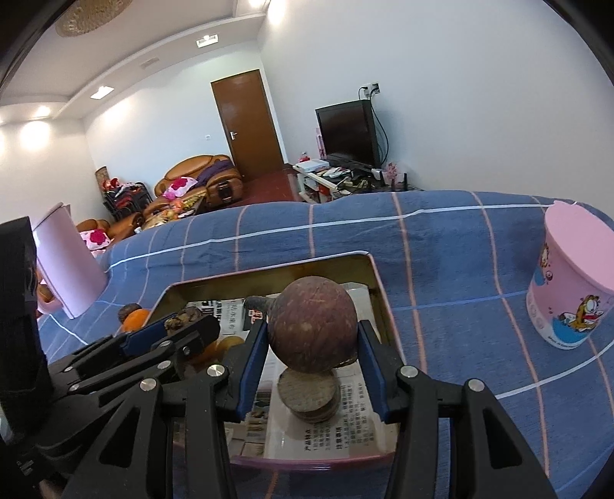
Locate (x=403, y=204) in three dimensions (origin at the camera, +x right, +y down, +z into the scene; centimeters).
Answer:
(9.2, -5.9, 21.5)

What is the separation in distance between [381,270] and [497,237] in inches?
4.86

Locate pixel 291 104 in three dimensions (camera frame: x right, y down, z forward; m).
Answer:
(-0.247, -2.151, 2.651)

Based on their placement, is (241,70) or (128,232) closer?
(128,232)

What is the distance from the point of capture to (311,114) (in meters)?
2.22

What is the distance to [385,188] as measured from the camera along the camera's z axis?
1.19m

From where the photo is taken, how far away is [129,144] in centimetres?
288.6

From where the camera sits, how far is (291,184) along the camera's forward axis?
10.803 feet

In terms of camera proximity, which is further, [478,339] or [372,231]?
[372,231]

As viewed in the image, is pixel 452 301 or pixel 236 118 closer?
pixel 452 301

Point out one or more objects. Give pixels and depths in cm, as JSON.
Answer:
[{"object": "smooth brown fruit", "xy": [313, 332], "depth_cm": 9.5}]

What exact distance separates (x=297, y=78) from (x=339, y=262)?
2.87 m

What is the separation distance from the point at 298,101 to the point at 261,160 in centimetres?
172.7

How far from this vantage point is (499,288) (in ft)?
0.55

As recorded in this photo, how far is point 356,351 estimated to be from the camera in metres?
0.10

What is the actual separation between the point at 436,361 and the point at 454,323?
0.04 metres

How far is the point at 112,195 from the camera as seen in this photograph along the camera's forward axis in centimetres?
279.0

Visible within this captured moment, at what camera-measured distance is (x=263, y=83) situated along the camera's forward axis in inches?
127.00
